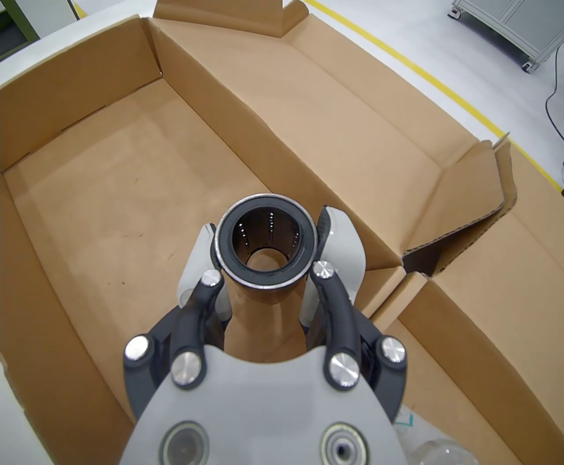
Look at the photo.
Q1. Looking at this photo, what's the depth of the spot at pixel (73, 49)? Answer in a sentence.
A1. I'd estimate 0.171 m.

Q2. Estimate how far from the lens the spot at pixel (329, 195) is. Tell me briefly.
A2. Roughly 0.144 m.

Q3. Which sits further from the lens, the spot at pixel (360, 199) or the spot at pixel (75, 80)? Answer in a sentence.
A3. The spot at pixel (75, 80) is the farther one.

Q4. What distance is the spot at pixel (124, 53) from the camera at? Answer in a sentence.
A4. The camera is 0.201 m from the spot at pixel (124, 53).

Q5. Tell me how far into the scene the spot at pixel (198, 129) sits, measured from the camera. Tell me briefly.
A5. Looks like 0.225 m.

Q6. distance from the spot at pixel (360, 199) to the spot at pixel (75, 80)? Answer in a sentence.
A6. My estimate is 0.283 m.

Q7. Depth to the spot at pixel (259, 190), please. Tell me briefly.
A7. Looks like 0.208 m.

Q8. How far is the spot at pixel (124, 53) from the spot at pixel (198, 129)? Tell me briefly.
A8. About 0.104 m, straight-line.

